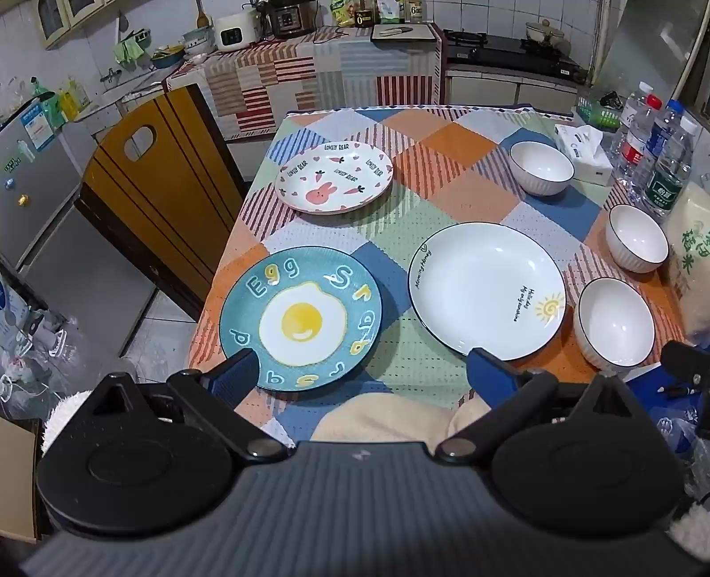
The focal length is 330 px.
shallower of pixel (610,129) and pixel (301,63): Pixel (610,129).
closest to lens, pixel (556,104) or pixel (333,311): Pixel (333,311).
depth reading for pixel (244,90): 132.9 centimeters.
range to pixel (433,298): 39.5 centimeters.
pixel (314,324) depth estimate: 39.3 centimeters.
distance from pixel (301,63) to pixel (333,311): 129.4 centimeters.
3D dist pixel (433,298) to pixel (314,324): 14.6 centimeters.
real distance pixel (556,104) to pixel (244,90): 149.8 centimeters.
